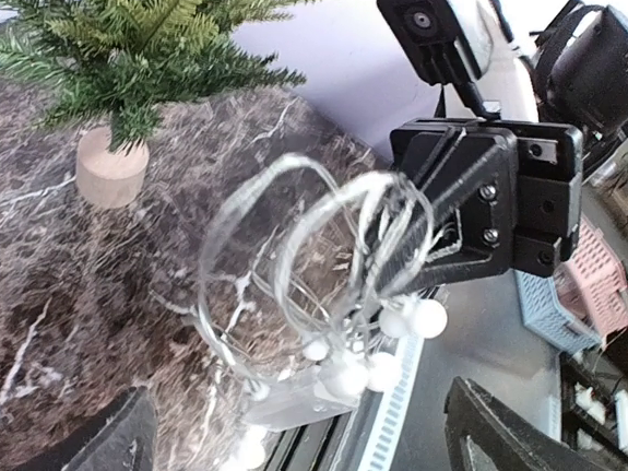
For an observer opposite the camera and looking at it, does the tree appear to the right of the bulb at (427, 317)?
yes

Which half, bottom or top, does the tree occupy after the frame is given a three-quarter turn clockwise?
bottom

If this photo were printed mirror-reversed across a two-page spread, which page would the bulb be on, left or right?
left

